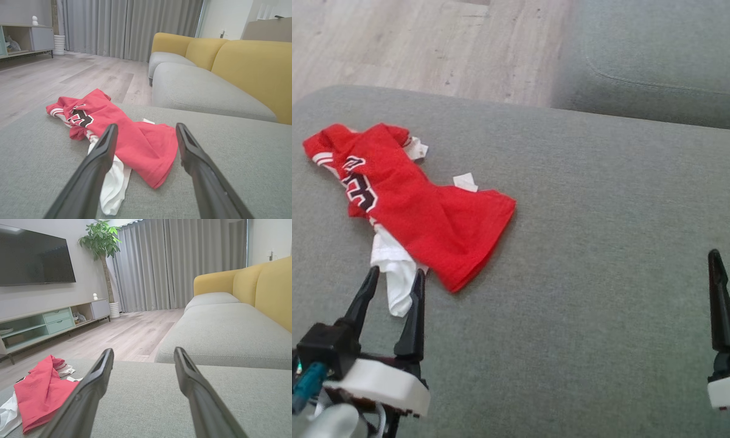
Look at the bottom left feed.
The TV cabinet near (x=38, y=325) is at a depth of 1.93 metres.
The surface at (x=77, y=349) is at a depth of 1.77 metres.
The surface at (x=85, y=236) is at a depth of 2.97 metres.
